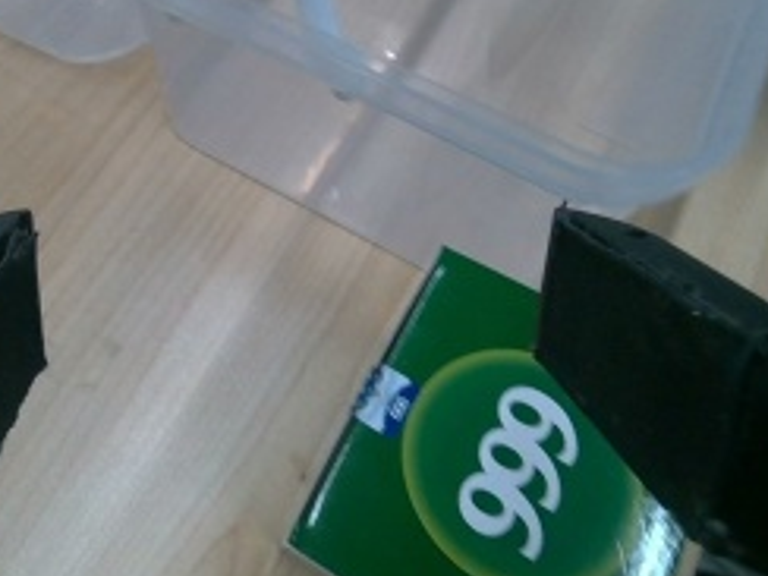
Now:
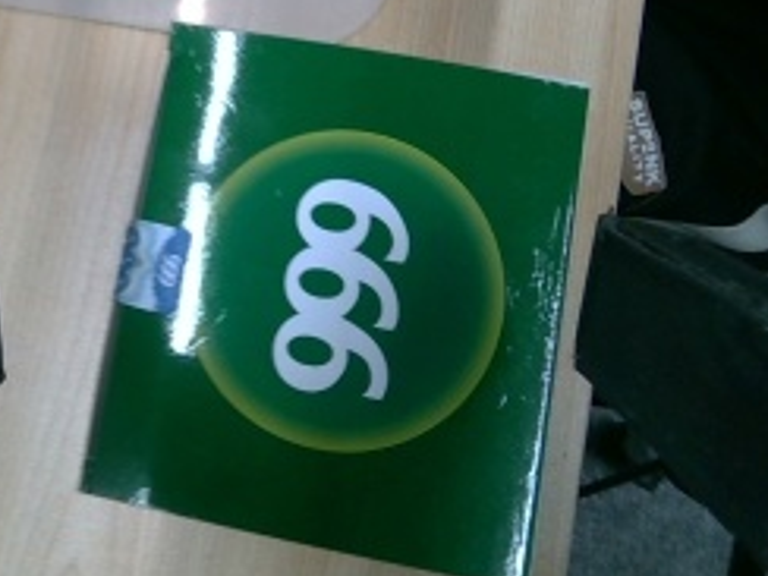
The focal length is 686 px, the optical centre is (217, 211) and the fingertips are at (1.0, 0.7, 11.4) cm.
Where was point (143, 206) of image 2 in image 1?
[390, 356]
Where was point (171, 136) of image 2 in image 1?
[422, 317]
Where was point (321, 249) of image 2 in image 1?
[512, 433]
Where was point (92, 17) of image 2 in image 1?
[324, 214]
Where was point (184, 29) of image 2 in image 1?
[444, 249]
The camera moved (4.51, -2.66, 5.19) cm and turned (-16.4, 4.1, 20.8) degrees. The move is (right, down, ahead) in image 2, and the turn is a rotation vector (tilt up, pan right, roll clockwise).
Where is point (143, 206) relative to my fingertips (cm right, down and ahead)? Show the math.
Match in image 1: (390, 356)
Lens distortion: small
With the camera's turn undone = (390, 356) rotated by (16.4, -4.1, -20.8) degrees = (342, 101)
Disparity in x = 342 - 143 = 199 px
Pixels from centre = 342 - 217 = 125 px
Depth = (focal length × move right - pixels from centre × move ahead) / disparity = (686 × 4.51 - 125 × 5.19) / 199 = (3093.86 - 648.75) / 199 = 2445.11 / 199 = 12.3 cm
Right of the camera = (x - centre x) × depth / focal length = (143 - 217) × 12.3 / 686 = -1.3 cm
Down from the camera = (y - centre y) × depth / focal length = (206 - 211) × 12.3 / 686 = -0.1 cm
Offset = (right, down, depth) - fingertips = (-1.3, -0.1, 12.3) - (1.0, 0.7, 11.4) = (-2.3, -0.8, 0.9) cm
Between the fingers? maybe
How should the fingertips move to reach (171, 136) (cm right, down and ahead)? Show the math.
Match in image 1: (422, 317)
Lens distortion: small
With the camera's turn undone = (422, 317) rotated by (16.4, -4.1, -20.8) degrees = (361, 53)
Disparity in x = 361 - 171 = 190 px
Pixels from centre = 361 - 217 = 144 px
Depth = (focal length × move right - pixels from centre × move ahead) / disparity = (686 × 4.51 - 144 × 5.19) / 190 = (3093.86 - 747.36) / 190 = 2346.5 / 190 = 12.3 cm
Right of the camera = (x - centre x) × depth / focal length = (171 - 217) × 12.3 / 686 = -0.8 cm
Down from the camera = (y - centre y) × depth / focal length = (136 - 211) × 12.3 / 686 = -1.3 cm
Offset = (right, down, depth) - fingertips = (-0.8, -1.3, 12.3) - (1.0, 0.7, 11.4) = (-1.8, -2.0, 0.9) cm
Between the fingers? no
